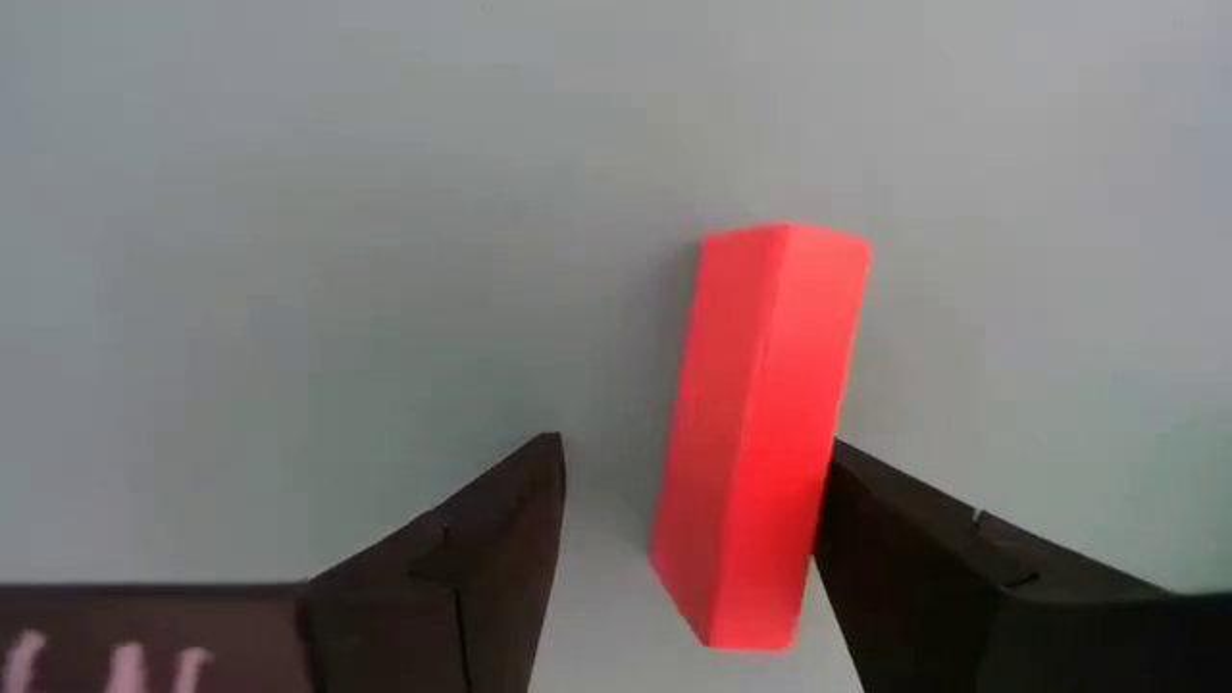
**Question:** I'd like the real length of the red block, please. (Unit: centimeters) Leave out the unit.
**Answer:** 6.0

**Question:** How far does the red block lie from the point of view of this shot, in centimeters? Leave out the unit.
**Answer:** 8.4

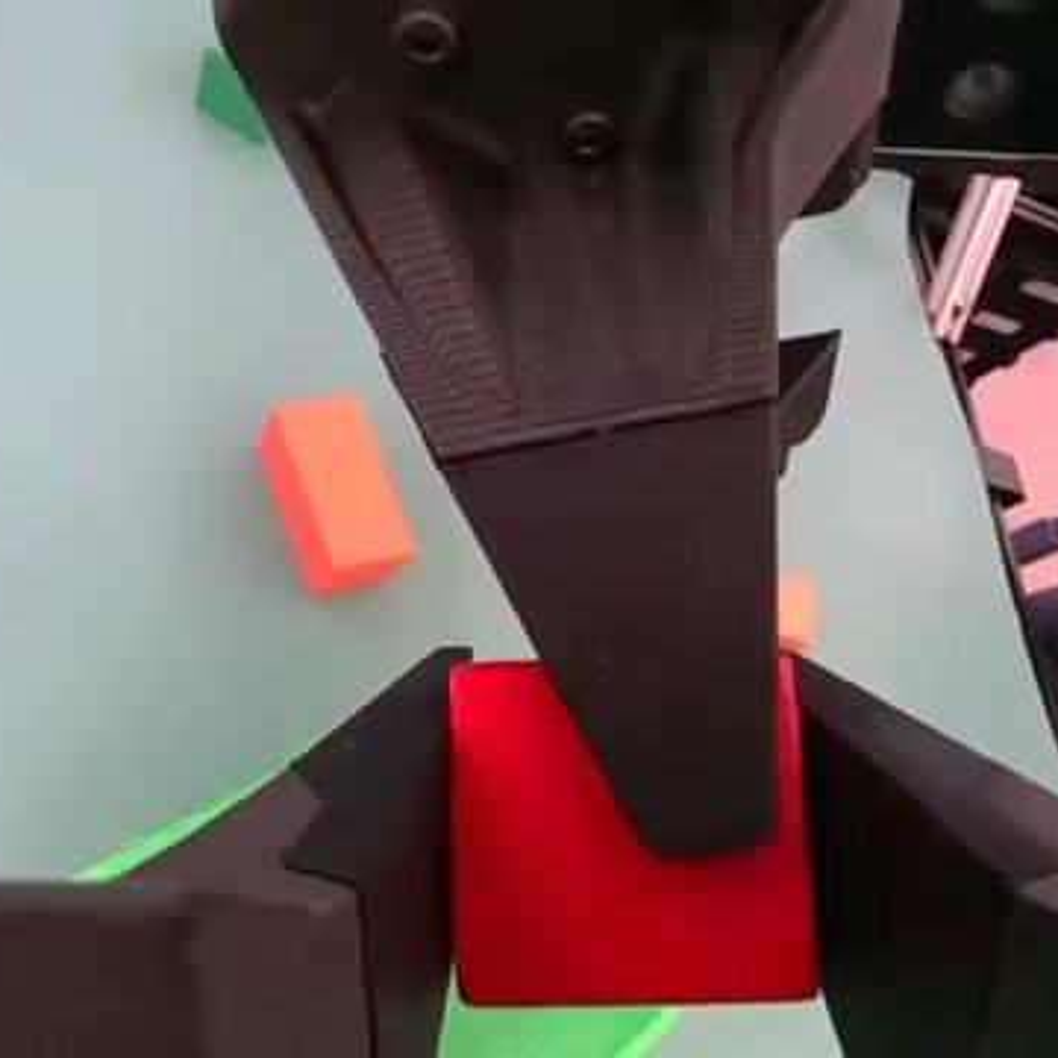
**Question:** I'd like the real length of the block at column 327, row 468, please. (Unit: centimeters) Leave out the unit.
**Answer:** 6.6

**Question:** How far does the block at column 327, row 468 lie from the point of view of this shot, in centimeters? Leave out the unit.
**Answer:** 31.3

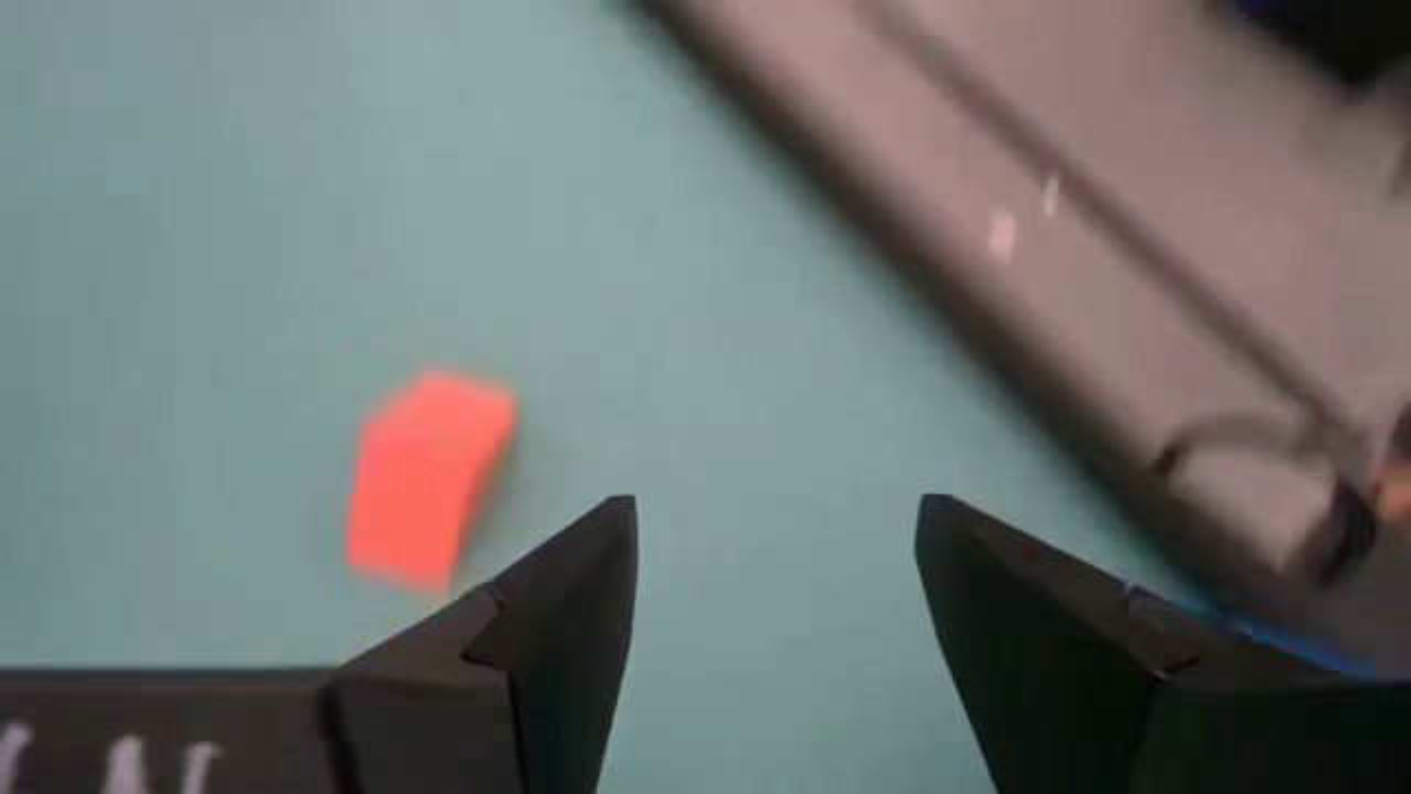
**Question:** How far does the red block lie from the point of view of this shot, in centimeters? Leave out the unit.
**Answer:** 19.1

